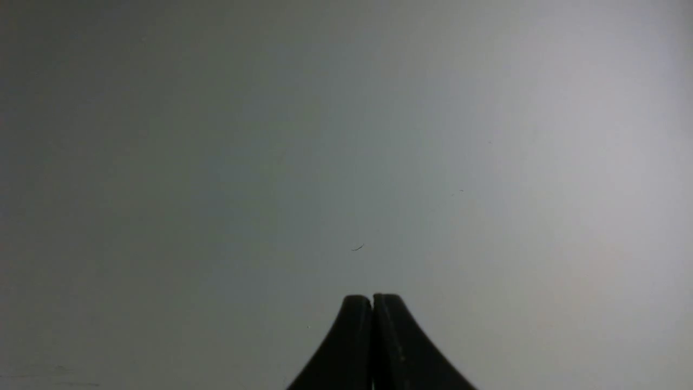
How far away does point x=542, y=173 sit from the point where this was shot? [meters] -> 0.398 meters.
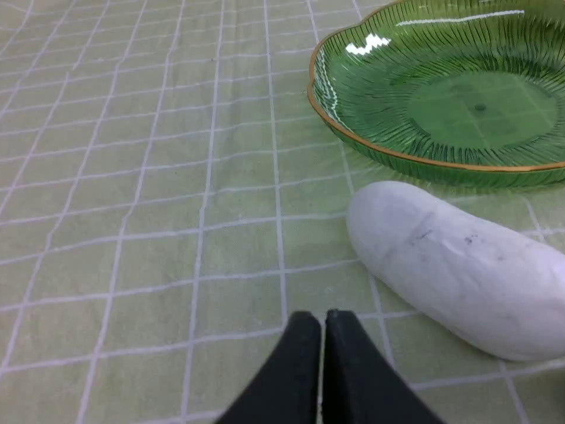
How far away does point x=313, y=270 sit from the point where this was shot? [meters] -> 0.291 meters.
